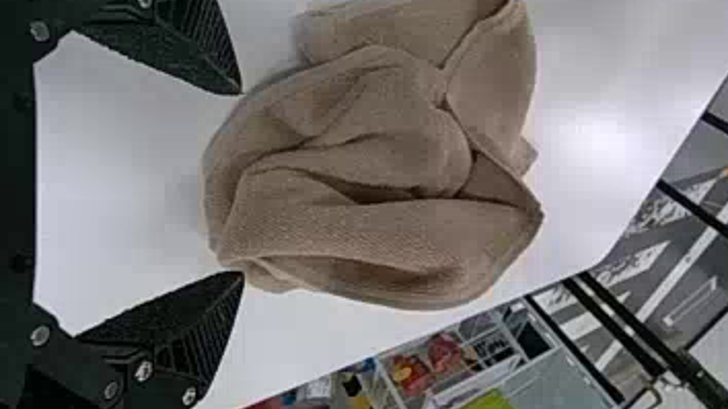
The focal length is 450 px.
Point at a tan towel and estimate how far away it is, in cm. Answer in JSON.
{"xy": [375, 208], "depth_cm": 24.6}
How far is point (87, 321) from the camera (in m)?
0.314
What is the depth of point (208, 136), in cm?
27.7
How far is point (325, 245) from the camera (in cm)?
23.1
